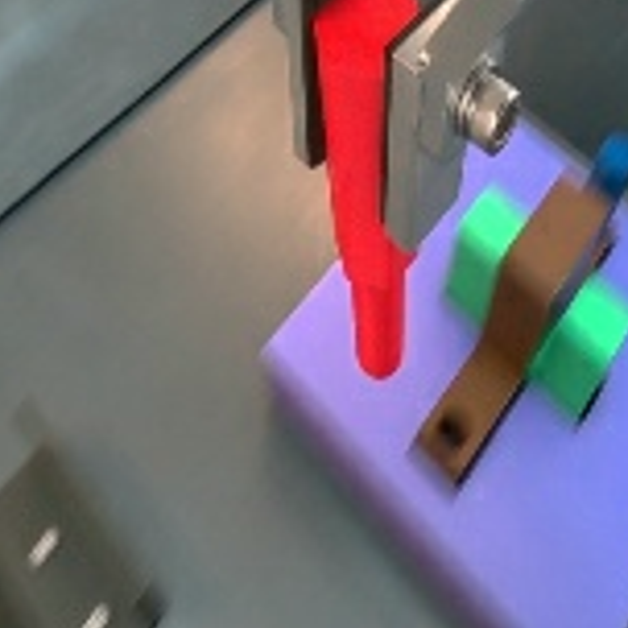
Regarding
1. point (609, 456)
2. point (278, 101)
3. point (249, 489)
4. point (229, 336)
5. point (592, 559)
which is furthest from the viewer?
point (278, 101)

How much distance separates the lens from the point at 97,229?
0.502 meters

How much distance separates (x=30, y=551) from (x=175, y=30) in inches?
13.52

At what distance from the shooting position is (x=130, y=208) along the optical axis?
510 mm

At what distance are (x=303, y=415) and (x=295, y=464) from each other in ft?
0.092

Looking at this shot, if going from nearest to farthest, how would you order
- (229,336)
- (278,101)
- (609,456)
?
1. (609,456)
2. (229,336)
3. (278,101)

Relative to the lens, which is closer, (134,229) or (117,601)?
(117,601)

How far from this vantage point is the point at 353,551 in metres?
0.402

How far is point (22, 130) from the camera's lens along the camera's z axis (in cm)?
50.9

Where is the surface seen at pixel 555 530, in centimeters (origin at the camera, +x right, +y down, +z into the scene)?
(13.3, 9.0, 35.0)

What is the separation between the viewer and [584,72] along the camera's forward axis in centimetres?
48.4

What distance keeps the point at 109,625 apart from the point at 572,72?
438 millimetres

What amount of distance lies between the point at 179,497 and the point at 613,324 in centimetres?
27.2

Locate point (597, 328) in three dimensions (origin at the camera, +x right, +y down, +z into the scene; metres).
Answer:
(0.151, 0.006, 0.338)

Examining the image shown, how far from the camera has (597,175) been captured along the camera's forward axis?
381 millimetres

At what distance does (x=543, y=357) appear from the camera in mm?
369

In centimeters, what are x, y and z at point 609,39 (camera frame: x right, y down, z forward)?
(21.4, -15.0, 45.5)

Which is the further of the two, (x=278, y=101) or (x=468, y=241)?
(x=278, y=101)

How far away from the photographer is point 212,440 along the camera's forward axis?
43.3 cm

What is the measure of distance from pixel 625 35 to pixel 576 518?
26.2 cm

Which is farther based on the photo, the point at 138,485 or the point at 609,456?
the point at 138,485

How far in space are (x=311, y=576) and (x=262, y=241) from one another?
7.63 inches

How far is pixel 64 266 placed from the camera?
489 millimetres
